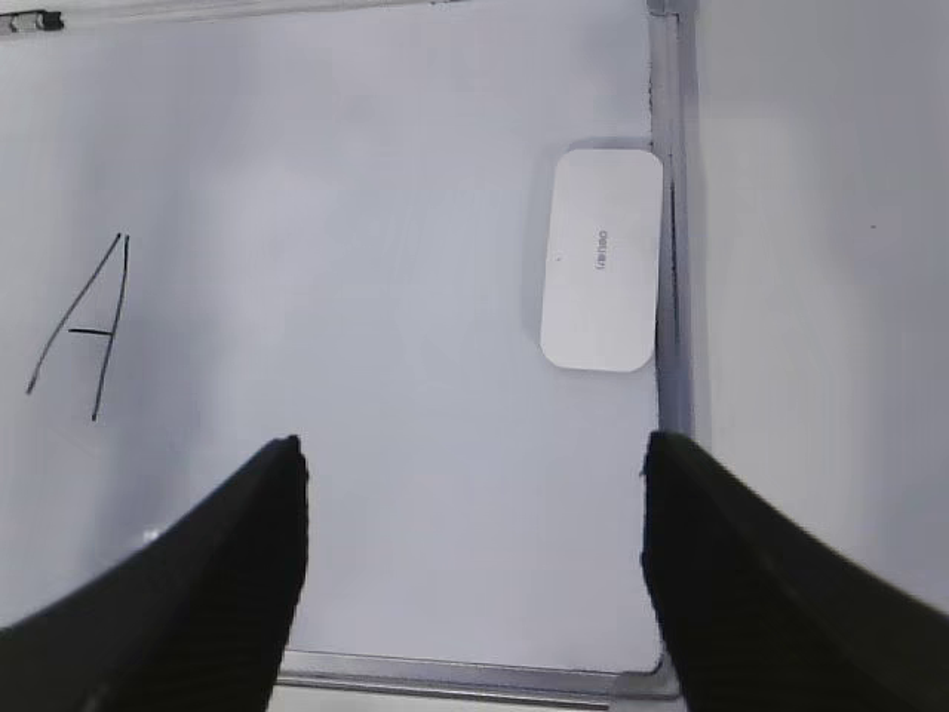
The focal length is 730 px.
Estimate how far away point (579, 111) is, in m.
0.464
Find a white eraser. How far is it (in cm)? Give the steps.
Location: (601, 288)
Endpoints: (596, 369), (609, 150)
Apparent size = sqrt((609 - 596)^2 + (369 - 150)^2) = 219 px
True size ≈ 12.9 cm
Depth = focal length * true size / apparent size = 730 * 12.9 / 219 = 43.0 cm
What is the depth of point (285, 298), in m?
0.464
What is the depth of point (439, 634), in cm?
39.8
